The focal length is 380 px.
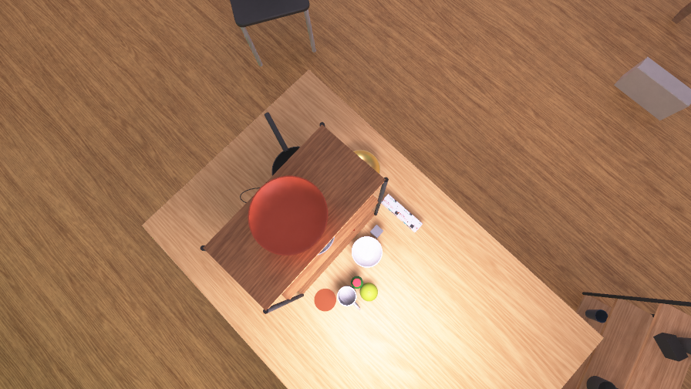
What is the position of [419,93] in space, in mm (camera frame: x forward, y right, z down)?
(2546, 491, -676)

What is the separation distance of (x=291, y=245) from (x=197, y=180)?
0.881m

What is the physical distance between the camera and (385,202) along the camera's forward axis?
155.4 cm

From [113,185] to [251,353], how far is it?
1405 mm

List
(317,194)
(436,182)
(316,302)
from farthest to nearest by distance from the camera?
(436,182) > (316,302) > (317,194)

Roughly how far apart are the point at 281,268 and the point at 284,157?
72.9cm

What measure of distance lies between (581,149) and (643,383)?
4.534 feet

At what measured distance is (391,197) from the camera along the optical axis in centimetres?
155.7

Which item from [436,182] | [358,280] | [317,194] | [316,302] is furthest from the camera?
[436,182]

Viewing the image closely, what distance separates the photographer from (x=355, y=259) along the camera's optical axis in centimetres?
152.3

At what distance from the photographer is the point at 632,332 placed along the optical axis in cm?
192.4

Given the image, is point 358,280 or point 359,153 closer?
point 358,280

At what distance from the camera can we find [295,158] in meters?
1.000

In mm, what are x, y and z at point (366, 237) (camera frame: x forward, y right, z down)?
(1529, 85, 171)

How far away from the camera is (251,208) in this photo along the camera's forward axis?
93.4 cm

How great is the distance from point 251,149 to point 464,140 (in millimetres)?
1444

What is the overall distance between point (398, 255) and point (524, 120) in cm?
152.3

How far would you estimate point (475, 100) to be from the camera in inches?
99.30

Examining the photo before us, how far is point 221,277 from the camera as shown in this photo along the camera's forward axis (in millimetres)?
1554

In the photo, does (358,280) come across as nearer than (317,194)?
No

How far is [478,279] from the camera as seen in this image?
1518mm

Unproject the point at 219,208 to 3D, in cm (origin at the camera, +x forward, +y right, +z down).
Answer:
(161.1, -53.2, 5.7)

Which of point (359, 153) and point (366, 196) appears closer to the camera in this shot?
point (366, 196)
